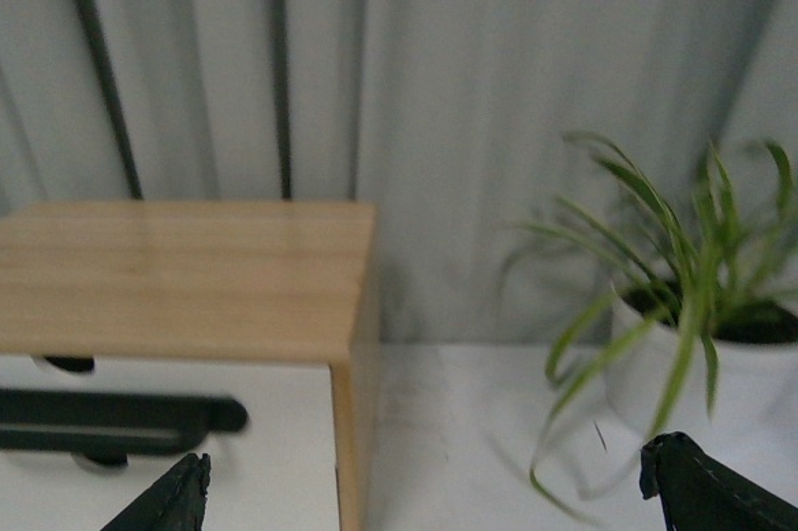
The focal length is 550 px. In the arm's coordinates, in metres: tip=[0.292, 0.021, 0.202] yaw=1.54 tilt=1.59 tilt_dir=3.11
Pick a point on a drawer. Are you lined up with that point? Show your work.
Drawer: at (279, 451)
Where the gripper would land if lowered straight down: below the image
Gap right in the image ≈ -0.064 m
Gap up in the image ≈ 0.187 m
Image right, in the arm's axes = (cos(yaw), sin(yaw)) = (cos(1.54), sin(1.54)) = (0.031, 1.000)
Image up, in the arm's axes = (-sin(yaw), cos(yaw)) = (-1.000, 0.031)
Move = gap right × image right + gap up × image up = -0.064 × (0.031, 1.000) + 0.187 × (-1.000, 0.031) = (-0.189, -0.058) m
Target = tip + move = (0.292, 0.021) + (-0.189, -0.058) = (0.103, -0.037) m
Length of the move = √((-0.189)² + (-0.058)²) = 0.198 m
Lined up (within 0.02 m)? 0.198 ≥ 0.02, so no
